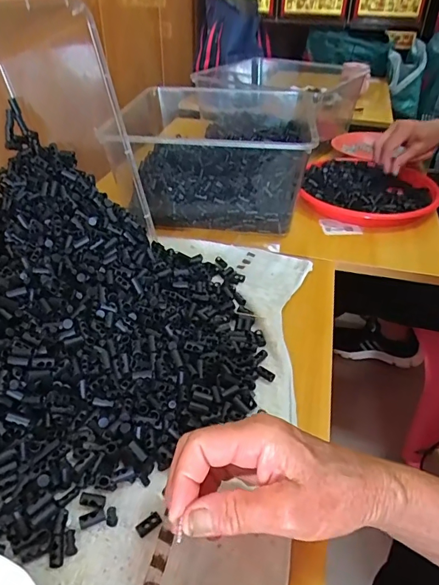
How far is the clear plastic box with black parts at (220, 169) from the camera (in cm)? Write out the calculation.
Edge pixels: (129, 139), (318, 139)
Actual span ≈ 30.1 cm
Span in pixels = 318 − 129 = 189 px
Focal length ≈ 430 px
Depth = focal length × actual span / span in pixels = 430 × 30.1 / 189 = 68.5 cm
